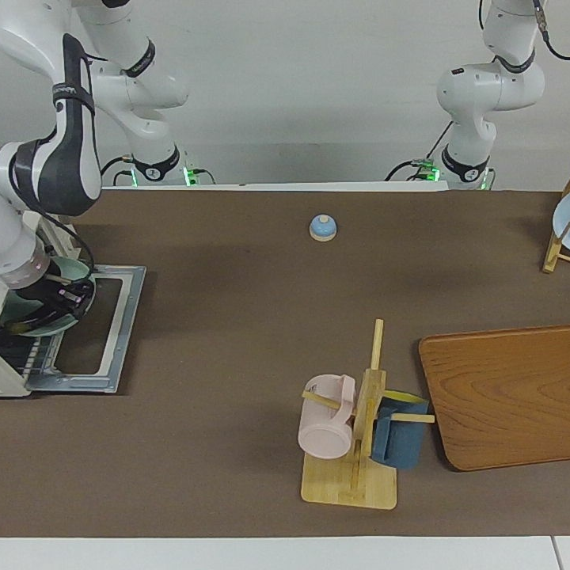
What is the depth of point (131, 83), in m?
1.076
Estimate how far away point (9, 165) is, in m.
0.633
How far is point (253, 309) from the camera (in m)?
1.036
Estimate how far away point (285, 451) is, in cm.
86.3
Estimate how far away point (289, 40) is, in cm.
155.4
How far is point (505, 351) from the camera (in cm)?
97.7
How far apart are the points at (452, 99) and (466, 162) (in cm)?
21.1
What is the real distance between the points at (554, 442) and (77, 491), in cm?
83.6
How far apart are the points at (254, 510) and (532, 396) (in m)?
0.552
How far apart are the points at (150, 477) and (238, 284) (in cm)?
42.4
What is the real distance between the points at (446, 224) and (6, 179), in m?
0.913
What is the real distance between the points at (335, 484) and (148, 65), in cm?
92.0
